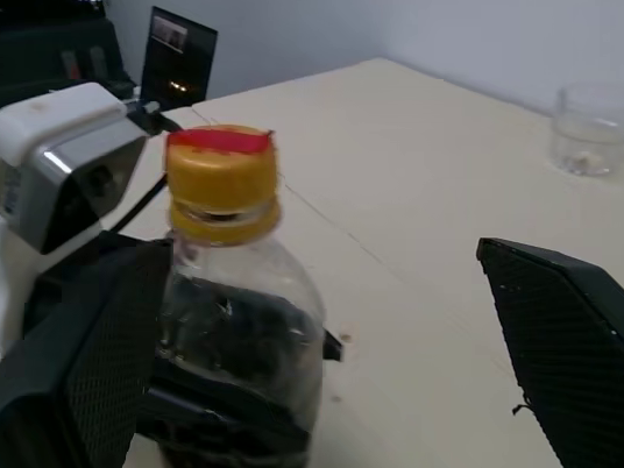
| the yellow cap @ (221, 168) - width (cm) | 2.7 |
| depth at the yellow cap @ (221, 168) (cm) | 10.8 |
